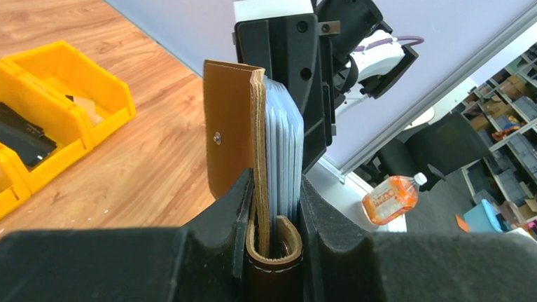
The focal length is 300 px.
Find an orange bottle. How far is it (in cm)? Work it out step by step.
Location: (391, 200)
Edges: (365, 213), (425, 178)
Apparent size = sqrt((425 - 365)^2 + (213 - 178)^2) = 69 px
True size ≈ 20.1 cm
Distance = focal length * true size / apparent size = 300 * 20.1 / 69 = 87.4 cm
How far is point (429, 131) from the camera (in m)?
2.673
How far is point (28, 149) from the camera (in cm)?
46.1
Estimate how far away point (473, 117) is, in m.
5.354
